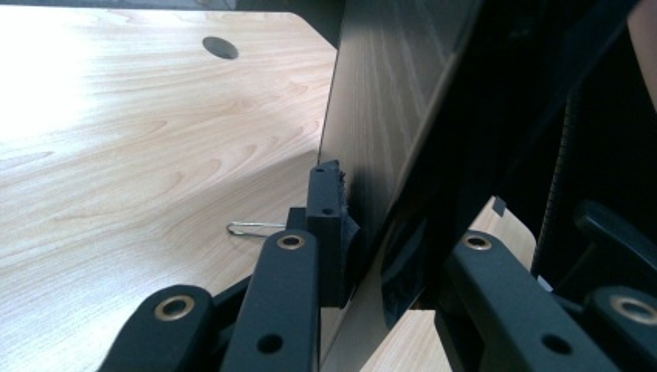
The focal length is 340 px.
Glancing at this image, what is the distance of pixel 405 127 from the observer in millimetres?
62

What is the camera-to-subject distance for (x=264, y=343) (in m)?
0.05

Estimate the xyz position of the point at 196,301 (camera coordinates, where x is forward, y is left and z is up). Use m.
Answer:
(0.062, 0.024, -0.021)

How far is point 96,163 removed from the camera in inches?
10.67

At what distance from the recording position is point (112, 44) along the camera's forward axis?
0.36 meters

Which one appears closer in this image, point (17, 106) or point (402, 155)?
point (402, 155)

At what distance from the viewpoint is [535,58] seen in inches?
1.67

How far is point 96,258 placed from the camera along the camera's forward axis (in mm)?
229

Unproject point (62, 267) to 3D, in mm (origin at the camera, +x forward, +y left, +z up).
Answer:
(216, 172, -53)

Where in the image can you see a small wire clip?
[253,228]

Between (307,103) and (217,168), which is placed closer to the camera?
(217,168)

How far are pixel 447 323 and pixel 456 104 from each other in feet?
0.17

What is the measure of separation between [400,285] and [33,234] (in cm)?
25.6

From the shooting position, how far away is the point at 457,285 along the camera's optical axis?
6.9 centimetres

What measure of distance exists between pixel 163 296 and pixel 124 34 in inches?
16.74

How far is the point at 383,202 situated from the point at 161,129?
0.31 metres

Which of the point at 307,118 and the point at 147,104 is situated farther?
the point at 307,118

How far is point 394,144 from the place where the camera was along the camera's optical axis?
67 mm
